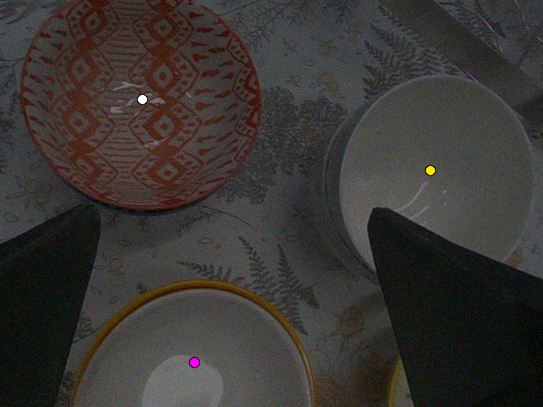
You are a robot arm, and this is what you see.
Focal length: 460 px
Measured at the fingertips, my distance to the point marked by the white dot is 14.7 centimeters.
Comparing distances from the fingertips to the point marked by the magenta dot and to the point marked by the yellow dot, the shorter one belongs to the point marked by the magenta dot.
